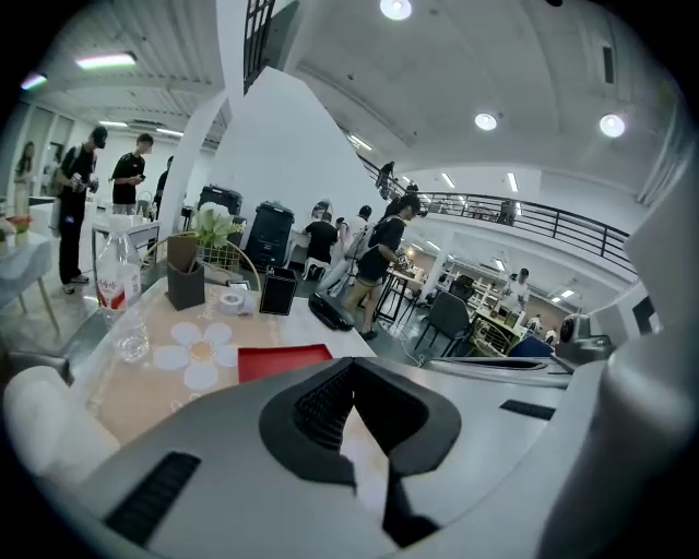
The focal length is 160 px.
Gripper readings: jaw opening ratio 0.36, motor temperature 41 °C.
### What's the distance to pixel (400, 179) from the camera position?
around 18.8 ft

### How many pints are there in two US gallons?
There are 16 pints in two US gallons.

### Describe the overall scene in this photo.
A gripper is seen up close in front of a table holding a bottle, a plant, a red tray and other small items. Behind it is a large, bright indoor space where several people are standing or working. An upper level with a railing runs along the back.

### Report the depth difference of pixel (255, 258) with respect to pixel (216, 300).
around 6.1 ft

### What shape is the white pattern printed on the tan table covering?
A flower

### Find out if the red tray located at (282, 360) is farther than 0.4 ft from the camera
Write 1 for yes and 0 for no.
1

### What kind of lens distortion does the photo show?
Wide-angle fisheye distortion

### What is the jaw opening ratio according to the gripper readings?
The jaw opening ratio is 0.36.

### From the red tray located at (282, 360), how far is pixel (284, 252)?
around 7.9 ft

